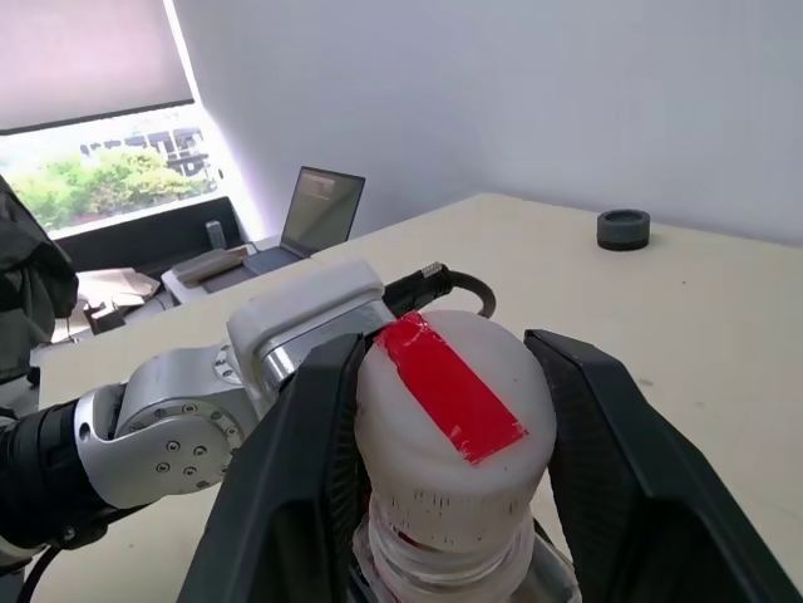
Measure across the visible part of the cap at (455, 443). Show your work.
Actual span ≈ 4.2 cm
Edge pixels: (455, 310), (455, 552)
Apparent span = 552 - 310 = 242 px
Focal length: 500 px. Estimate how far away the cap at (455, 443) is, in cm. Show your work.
Distance = focal length · actual span / apparent span = 500 · 4.2 / 242 = 8.7 cm
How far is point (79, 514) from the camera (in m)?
0.227
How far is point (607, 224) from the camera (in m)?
0.645
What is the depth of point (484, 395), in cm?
8.0
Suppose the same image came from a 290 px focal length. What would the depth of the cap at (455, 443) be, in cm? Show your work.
Distance = focal length · actual span / apparent span = 290 · 4.2 / 242 = 5.0 cm
